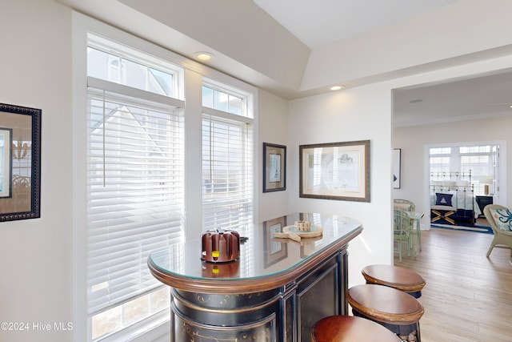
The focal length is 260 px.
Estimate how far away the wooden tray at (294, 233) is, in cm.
181.8
